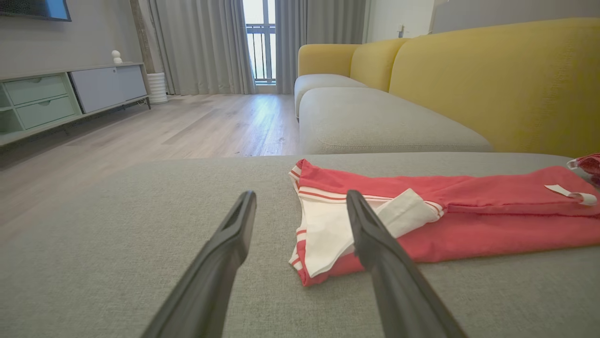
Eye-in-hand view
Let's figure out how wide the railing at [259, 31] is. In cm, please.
Best guess: 36.7 centimetres.

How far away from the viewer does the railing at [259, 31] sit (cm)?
The depth is 333.8 centimetres.

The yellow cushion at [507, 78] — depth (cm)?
That's 65.8 centimetres.

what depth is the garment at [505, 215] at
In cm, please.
25.2 centimetres or so.

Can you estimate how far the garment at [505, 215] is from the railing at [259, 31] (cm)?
The distance is about 389.6 centimetres.

